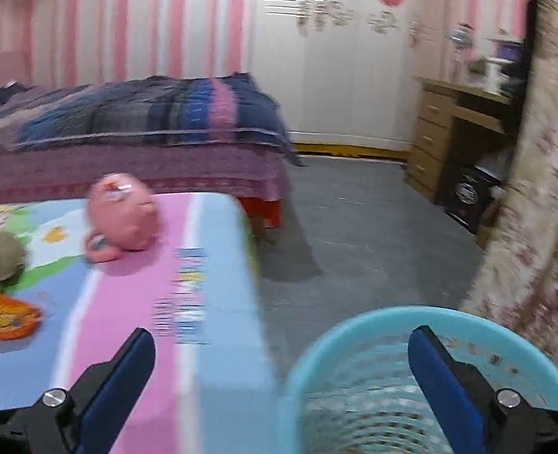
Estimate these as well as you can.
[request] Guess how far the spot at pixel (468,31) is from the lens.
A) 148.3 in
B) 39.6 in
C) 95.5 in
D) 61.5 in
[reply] D)
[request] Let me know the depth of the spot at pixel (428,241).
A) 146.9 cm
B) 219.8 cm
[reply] A)
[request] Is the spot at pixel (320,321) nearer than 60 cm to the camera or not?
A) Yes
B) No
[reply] B)
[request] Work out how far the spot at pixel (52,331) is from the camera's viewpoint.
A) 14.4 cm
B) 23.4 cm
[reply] B)
